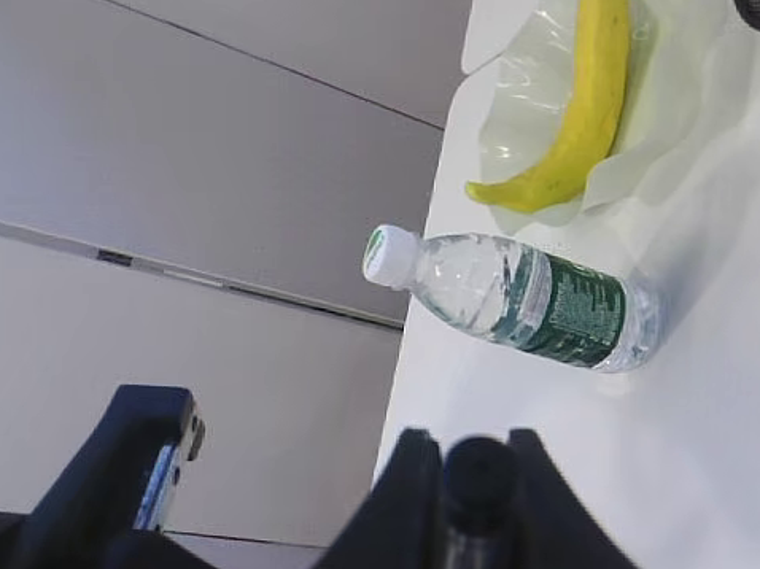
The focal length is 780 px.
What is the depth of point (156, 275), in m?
1.178
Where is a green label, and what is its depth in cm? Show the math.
Pixel: (576, 334)
Endpoints: (565, 361), (592, 270)
Size in pixels = sqrt((592 - 565)^2 + (361 - 270)^2) = 95 px
Real size ≈ 5.6 cm
Distance = focal length * real size / size in pixels = 780 * 5.6 / 95 = 46.0 cm
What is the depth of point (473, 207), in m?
0.750
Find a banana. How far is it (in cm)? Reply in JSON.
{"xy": [555, 180], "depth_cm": 54.0}
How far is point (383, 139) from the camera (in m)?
1.395
